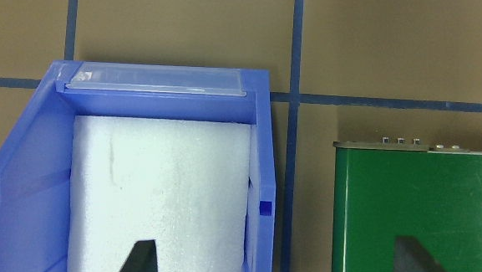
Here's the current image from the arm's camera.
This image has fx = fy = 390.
1. Does aligning the hand with the white foam at pixel (164, 182) involve moving right? Return a boolean.
false
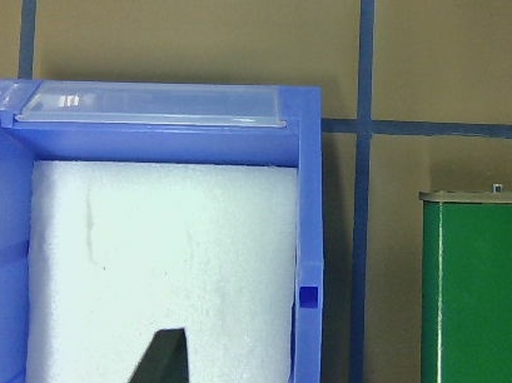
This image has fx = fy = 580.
2. Does aligning the hand with the white foam at pixel (143, 248) involve moving right? Return a boolean.
false
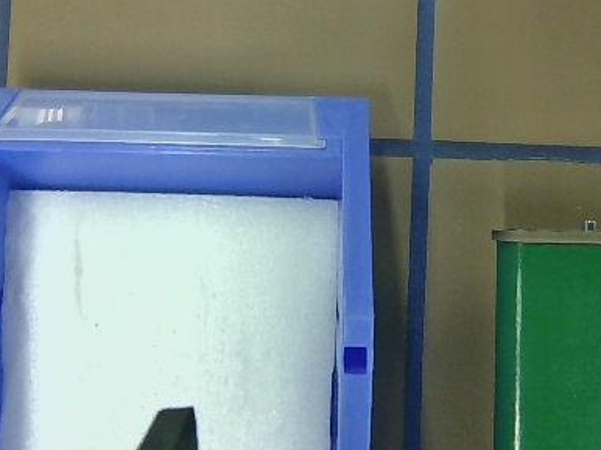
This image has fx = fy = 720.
3. Does aligning the hand with the white foam at pixel (150, 301) involve moving right? Return a boolean.
false
